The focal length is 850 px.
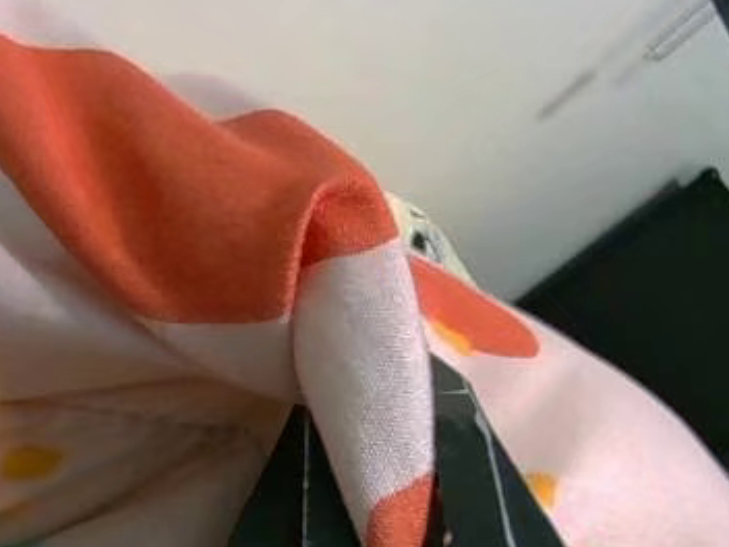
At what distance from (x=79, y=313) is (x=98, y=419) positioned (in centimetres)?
1.7

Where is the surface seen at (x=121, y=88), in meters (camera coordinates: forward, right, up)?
(0.105, -0.031, 0.023)

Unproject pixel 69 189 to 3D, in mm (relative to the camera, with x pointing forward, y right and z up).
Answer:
(91, -32, 9)

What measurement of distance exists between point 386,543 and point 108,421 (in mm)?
46

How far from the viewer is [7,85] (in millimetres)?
100

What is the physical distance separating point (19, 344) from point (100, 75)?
0.121 feet

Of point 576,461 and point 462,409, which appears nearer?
point 462,409

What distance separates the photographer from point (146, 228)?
9.0cm

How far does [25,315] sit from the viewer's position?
0.09 meters

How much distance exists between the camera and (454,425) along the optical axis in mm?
81

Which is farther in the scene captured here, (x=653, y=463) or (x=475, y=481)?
(x=653, y=463)

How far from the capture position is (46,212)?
9.0 cm

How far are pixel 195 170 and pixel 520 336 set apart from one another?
0.08m

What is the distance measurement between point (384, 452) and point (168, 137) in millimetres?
45

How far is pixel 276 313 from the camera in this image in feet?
0.27

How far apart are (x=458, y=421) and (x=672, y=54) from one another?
1213mm

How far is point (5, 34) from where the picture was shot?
0.12m

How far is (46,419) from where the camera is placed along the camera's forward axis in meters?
0.10

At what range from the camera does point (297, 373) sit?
81mm

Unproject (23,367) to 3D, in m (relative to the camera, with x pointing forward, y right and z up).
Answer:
(0.096, -0.040, -0.011)

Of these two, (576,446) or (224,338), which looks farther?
(576,446)
